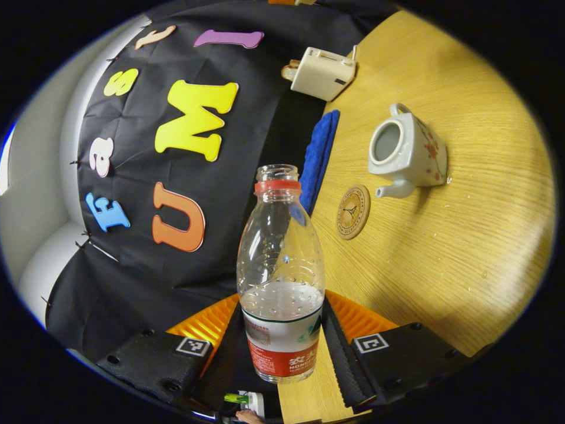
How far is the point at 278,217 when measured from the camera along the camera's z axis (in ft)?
0.327

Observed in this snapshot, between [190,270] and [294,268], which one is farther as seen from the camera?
[190,270]

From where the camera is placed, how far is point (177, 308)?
629mm

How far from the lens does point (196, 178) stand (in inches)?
24.30

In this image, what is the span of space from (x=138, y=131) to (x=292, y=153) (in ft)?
2.119

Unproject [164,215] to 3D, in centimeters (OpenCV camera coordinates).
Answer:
(-48.7, 1.5, 67.0)

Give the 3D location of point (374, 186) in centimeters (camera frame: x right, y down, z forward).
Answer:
(12.2, -3.9, 22.8)

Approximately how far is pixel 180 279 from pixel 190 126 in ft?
2.402

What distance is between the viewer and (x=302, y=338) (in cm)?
9.0

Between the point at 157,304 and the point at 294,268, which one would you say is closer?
the point at 294,268

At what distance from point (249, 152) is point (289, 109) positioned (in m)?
0.219

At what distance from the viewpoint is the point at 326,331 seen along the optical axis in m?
0.090

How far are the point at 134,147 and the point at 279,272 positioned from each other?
85.0 centimetres

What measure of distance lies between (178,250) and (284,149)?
0.630 meters

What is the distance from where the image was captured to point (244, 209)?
0.647m

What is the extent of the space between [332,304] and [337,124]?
0.481 meters

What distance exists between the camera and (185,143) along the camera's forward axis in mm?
567

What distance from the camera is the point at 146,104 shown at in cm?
49.6

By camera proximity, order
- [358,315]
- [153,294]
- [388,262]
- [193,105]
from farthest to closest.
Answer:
[153,294]
[193,105]
[388,262]
[358,315]

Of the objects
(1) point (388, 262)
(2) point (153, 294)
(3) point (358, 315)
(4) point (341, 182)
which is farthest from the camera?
(2) point (153, 294)

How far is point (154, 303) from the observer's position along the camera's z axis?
0.608 meters

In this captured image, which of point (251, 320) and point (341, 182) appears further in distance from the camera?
point (341, 182)

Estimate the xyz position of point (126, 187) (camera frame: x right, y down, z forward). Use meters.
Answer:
(-0.704, -0.131, 0.633)
